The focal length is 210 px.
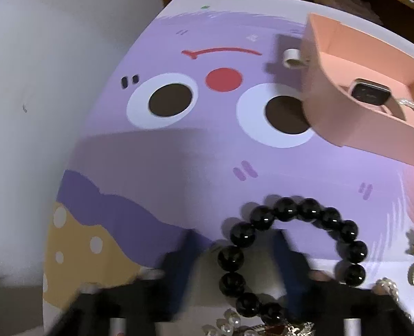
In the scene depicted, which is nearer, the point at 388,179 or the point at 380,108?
the point at 388,179

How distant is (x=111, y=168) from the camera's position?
15.6 cm

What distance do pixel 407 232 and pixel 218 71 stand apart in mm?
220

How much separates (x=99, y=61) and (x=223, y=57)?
779 millimetres

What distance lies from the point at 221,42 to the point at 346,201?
0.664 feet

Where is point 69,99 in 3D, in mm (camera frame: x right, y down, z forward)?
(-496, -251, 612)

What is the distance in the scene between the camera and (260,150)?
147 millimetres

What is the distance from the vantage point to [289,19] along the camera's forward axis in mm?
226

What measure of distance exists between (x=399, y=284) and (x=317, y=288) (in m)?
0.11

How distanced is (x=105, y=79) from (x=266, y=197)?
3.019 ft

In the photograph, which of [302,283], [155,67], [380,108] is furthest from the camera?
[155,67]

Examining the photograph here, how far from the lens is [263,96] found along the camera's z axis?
0.550 feet

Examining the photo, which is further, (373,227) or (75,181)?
(75,181)

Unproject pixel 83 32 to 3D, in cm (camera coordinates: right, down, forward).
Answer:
(-47.7, -50.7, 57.0)

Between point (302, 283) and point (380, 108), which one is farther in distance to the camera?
point (380, 108)

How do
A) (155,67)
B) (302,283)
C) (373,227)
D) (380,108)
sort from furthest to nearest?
(155,67) → (380,108) → (373,227) → (302,283)

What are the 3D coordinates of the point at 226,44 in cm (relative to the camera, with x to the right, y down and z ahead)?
(1.7, -13.7, 20.5)

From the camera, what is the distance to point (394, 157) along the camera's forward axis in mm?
127

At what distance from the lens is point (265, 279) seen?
0.11m

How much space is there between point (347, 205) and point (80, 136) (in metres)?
0.23

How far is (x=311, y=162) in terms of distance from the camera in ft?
0.45

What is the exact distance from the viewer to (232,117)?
16.1cm

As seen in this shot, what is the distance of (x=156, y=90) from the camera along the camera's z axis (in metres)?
0.18
